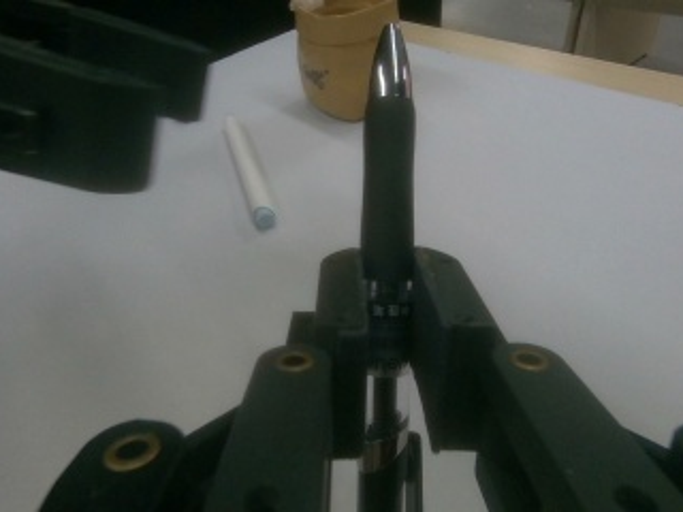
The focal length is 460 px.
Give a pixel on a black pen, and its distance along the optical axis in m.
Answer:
[387, 161], 0.096 m

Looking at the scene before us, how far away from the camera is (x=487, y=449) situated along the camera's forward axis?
0.074m

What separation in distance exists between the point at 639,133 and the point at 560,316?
0.170m

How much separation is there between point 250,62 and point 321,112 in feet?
0.485

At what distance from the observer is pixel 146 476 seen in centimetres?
5.5

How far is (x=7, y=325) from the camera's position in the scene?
0.788ft

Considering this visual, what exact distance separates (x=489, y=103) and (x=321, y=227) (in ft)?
0.585

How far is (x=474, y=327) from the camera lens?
75 mm

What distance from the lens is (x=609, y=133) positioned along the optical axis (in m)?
0.298

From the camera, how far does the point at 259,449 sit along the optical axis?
0.055m

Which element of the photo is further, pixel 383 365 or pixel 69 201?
pixel 69 201

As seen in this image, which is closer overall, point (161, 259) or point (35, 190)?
point (161, 259)

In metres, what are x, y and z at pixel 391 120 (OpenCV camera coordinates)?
(0.010, -0.028, 0.096)

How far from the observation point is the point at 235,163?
12.59 inches

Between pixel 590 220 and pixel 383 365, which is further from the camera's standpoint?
pixel 590 220

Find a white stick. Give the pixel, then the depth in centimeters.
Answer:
(248, 171), 29.9 centimeters

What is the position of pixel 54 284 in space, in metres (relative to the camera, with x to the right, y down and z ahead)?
(-0.161, 0.016, 0.259)

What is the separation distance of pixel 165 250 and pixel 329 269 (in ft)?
0.650

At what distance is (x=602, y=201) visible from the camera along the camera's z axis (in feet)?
0.825
